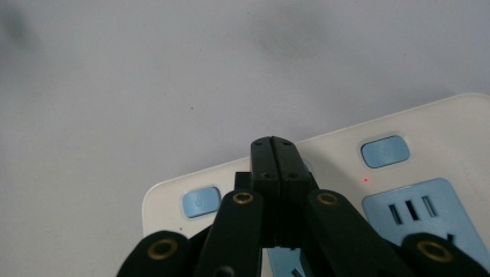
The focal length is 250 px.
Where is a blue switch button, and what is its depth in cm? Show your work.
Pixel: (385, 152)
Endpoints: (363, 158), (406, 146)
Size in the image = √((406 − 363)² + (158 − 146)²) = 45 px
True size ≈ 1.8 cm
Depth = focal length × true size / size in the image = 250 × 1.8 / 45 = 10.0 cm
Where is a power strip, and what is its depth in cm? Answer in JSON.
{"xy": [421, 146], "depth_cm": 10.4}
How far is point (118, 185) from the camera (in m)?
0.164
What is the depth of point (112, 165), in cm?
17.0
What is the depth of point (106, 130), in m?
0.180
